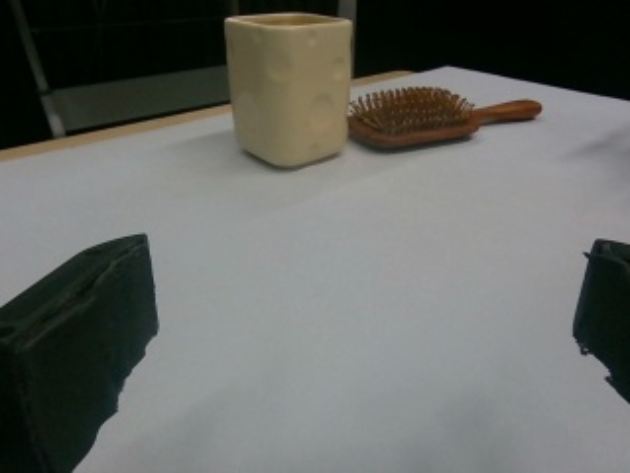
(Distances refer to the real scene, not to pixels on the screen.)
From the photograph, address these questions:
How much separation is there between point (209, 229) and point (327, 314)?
10.9 cm

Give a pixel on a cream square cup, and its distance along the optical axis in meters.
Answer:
(290,89), 0.320 meters

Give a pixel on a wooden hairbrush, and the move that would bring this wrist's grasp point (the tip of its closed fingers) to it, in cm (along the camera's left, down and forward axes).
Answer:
(424, 117), offset (-9.2, -12.1, 29.3)

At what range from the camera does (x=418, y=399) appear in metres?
0.17

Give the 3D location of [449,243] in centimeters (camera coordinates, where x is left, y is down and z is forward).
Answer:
(-8.5, 0.4, 26.7)

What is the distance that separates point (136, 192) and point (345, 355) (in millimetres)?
217

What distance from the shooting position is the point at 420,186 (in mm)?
336

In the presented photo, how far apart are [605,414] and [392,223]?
6.22 inches

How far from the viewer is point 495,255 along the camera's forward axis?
0.26 meters

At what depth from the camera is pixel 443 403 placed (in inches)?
6.64

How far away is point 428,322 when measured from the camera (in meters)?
0.21

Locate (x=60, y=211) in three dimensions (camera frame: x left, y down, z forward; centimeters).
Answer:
(17.6, -1.7, 29.6)

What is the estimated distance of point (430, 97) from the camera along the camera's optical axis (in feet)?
1.42

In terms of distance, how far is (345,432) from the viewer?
0.16 m

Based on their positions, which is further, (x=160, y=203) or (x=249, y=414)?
(x=160, y=203)

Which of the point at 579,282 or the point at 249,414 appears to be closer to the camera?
the point at 249,414

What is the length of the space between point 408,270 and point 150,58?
1.72 m

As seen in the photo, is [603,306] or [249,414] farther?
[249,414]

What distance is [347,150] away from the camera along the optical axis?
0.40 meters
